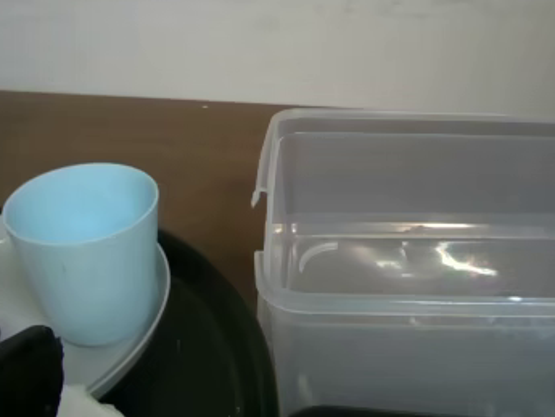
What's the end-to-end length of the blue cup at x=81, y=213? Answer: 3.9 inches
